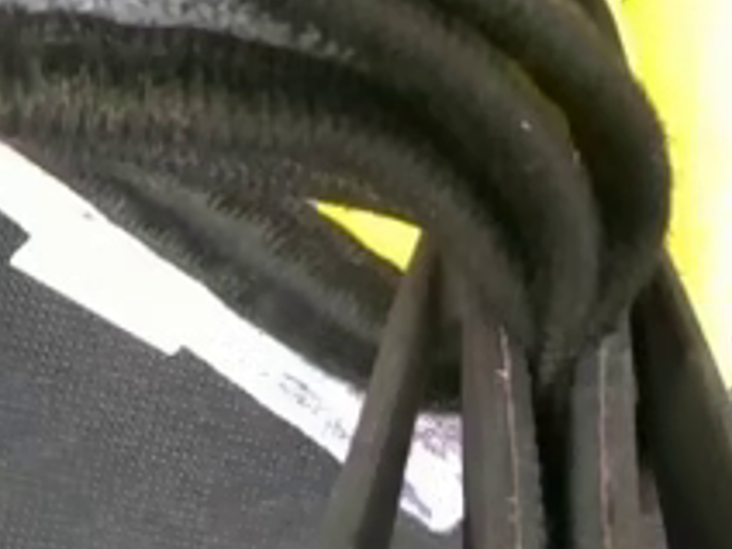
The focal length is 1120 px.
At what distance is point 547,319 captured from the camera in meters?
0.099

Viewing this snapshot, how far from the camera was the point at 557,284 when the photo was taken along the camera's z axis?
97mm

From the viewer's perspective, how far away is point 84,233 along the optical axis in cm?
18.6

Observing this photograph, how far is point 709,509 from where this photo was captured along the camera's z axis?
90 mm

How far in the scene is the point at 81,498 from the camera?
191 millimetres

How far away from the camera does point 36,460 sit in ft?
0.619

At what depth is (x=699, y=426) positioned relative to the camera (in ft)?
0.308

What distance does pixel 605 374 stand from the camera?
95 mm
